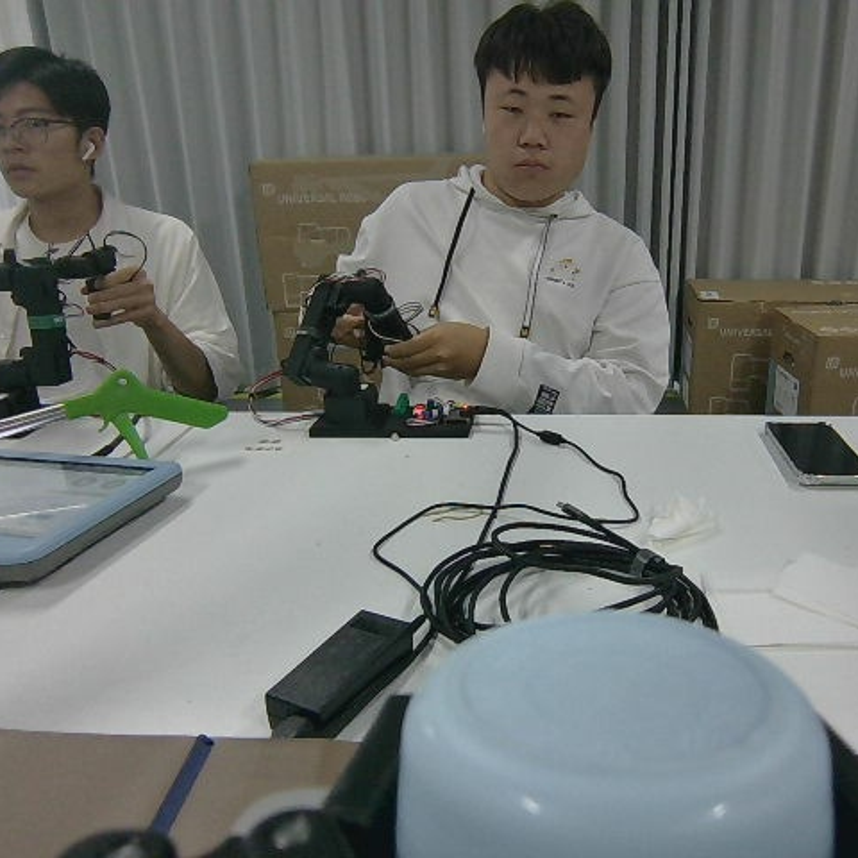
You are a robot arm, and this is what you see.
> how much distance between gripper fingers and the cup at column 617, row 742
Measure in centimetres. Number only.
5.3
